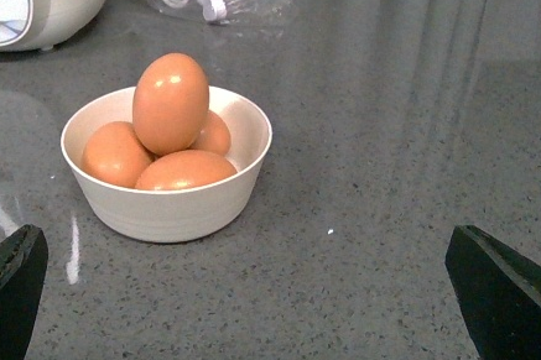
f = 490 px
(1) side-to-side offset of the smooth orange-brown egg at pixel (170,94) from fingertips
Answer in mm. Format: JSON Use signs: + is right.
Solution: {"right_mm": -23}
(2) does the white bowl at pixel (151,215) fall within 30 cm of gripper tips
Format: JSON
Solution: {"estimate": true}
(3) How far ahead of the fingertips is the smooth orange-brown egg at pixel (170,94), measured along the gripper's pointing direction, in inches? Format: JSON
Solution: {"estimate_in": 6.2}
